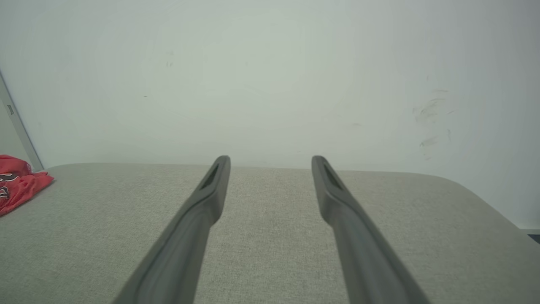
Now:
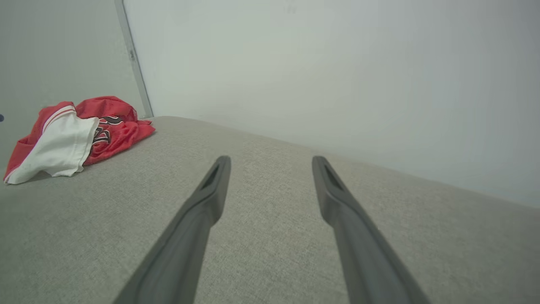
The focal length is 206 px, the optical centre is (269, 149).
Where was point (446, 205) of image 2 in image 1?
[279, 179]
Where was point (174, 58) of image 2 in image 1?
[62, 107]
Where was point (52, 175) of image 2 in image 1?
out of view
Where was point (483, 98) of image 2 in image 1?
[303, 111]
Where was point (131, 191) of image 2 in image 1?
[44, 228]
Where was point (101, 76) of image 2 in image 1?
out of view
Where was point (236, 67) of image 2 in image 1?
[130, 110]
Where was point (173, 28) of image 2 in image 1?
[58, 80]
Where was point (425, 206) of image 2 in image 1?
[266, 182]
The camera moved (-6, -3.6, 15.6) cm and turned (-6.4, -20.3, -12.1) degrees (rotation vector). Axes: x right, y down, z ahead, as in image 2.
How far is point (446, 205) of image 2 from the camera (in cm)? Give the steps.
Match in image 1: (279, 179)
Lens distortion: too large to triangulate
Estimated depth ≈ 25.2 cm
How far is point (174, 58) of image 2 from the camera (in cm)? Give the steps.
Match in image 1: (62, 107)
Lens distortion: too large to triangulate
Estimated depth ≈ 73.5 cm
